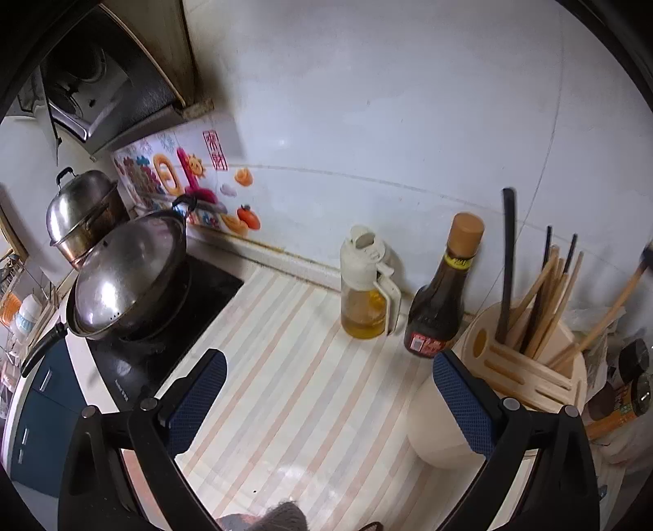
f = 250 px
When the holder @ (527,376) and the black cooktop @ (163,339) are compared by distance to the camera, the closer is the holder.
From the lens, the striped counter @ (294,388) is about 36.5 cm away.
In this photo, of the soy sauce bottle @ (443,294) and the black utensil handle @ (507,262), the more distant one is the soy sauce bottle.
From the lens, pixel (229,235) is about 56.7 cm away.
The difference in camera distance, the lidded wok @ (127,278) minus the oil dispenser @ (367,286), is 5.2 cm.
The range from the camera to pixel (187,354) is 41.5 cm.
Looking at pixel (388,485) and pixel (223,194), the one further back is pixel (223,194).
